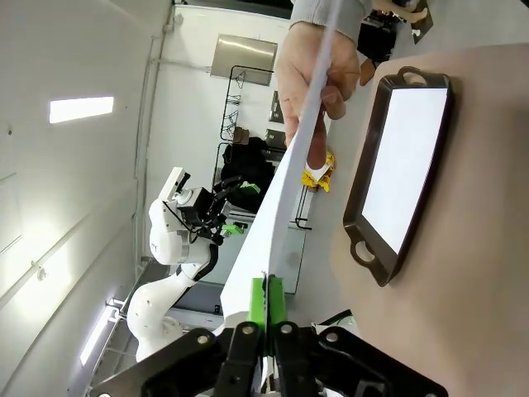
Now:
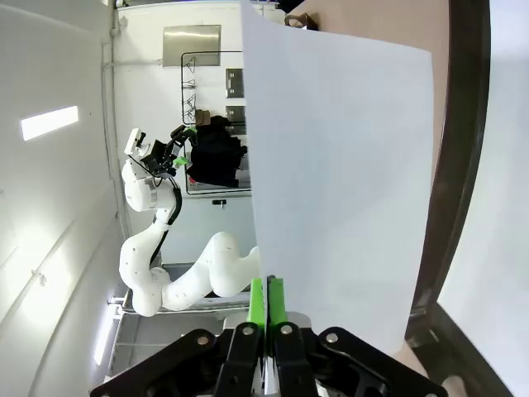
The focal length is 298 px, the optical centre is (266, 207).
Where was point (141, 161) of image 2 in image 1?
[178, 210]
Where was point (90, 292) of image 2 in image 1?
[89, 291]
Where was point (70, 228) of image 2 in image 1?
[82, 224]
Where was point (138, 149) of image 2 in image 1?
[177, 195]
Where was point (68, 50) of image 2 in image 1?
[115, 37]
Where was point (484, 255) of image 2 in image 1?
out of view
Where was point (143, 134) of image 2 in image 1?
[186, 175]
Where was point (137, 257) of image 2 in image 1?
[150, 311]
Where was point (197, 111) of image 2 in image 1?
[236, 128]
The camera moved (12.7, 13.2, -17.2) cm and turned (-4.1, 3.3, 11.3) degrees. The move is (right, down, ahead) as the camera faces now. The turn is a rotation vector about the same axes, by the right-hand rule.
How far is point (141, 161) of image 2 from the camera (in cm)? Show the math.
In image 1: (178, 210)
Lens distortion: too large to triangulate
Depth ≈ 76.0 cm
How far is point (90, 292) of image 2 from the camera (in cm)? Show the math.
In image 1: (89, 291)
Lens distortion: too large to triangulate
Depth ≈ 297.2 cm
